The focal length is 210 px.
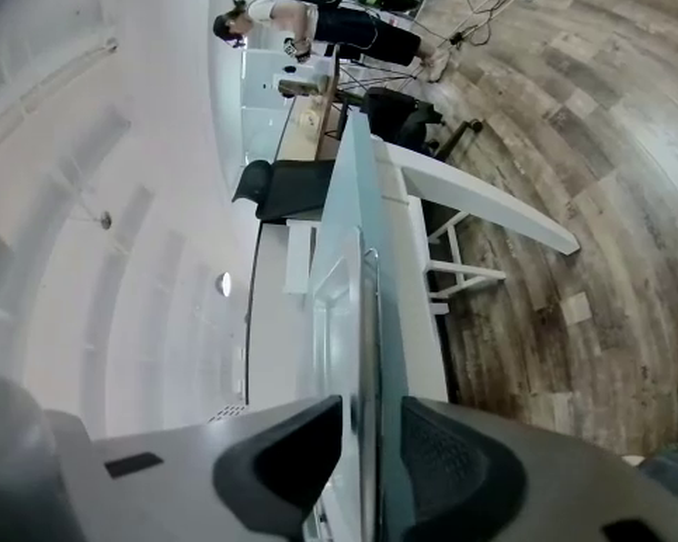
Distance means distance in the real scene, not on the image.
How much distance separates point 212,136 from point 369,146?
137.94 inches

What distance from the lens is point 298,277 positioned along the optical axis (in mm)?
931

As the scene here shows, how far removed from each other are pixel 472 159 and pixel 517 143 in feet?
0.84

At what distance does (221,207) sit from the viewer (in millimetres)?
3636

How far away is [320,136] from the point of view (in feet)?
4.29

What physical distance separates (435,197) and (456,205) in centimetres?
4.7

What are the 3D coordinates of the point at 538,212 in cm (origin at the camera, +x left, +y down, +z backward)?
(-44.2, -14.8, -35.5)

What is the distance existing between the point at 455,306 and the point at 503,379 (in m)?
0.42

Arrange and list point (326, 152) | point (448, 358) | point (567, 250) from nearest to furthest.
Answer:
point (567, 250), point (448, 358), point (326, 152)

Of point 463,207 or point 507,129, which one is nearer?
point 463,207

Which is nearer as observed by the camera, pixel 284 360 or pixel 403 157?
pixel 403 157

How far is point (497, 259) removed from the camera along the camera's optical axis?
2.402ft

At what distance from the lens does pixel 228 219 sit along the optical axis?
3.91 m

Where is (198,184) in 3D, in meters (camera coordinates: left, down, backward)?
(2.308, -1.437, -3.171)

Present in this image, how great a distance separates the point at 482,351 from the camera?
0.76m

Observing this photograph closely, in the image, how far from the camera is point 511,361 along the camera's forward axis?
0.61m

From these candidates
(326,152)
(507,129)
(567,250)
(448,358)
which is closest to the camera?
(567,250)

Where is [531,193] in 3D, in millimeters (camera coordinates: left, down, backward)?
(-693, -316, -584)

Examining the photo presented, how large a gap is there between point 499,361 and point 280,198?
1.24m

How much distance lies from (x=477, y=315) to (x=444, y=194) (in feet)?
2.44

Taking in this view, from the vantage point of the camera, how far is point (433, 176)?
280mm

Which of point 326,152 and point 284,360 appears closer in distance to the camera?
point 284,360

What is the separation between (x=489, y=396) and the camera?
67.2 centimetres
